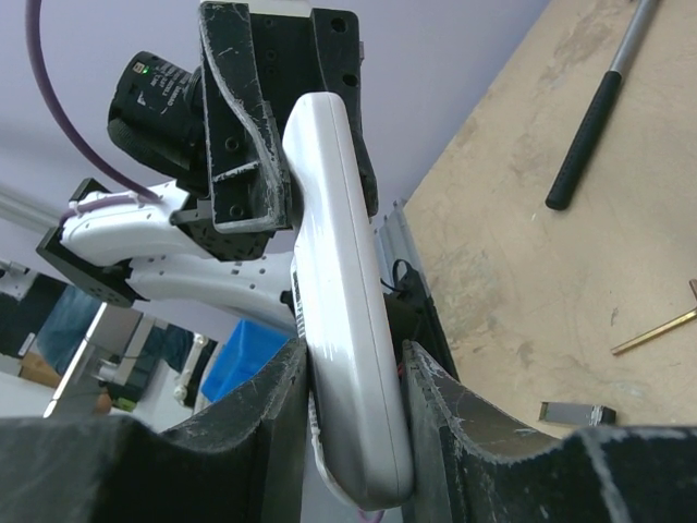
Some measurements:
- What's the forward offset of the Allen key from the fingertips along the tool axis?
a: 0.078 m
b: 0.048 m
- a
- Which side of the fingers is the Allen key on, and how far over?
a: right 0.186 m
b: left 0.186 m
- a
